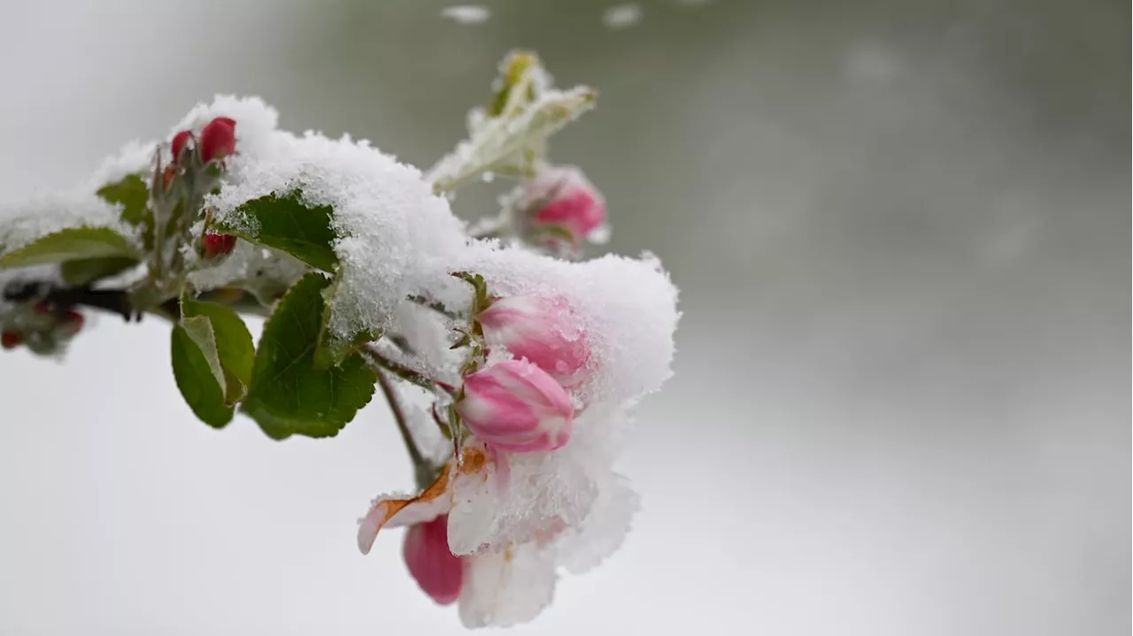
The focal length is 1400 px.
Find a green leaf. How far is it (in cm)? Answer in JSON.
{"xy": [297, 371], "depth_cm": 19.2}
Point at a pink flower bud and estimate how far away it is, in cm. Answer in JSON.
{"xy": [517, 408], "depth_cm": 18.0}
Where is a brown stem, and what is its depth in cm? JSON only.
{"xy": [400, 369], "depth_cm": 19.9}
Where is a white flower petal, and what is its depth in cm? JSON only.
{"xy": [474, 501], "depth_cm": 19.0}
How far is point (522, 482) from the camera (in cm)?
19.2
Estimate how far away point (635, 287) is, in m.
0.197
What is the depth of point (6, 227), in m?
0.238
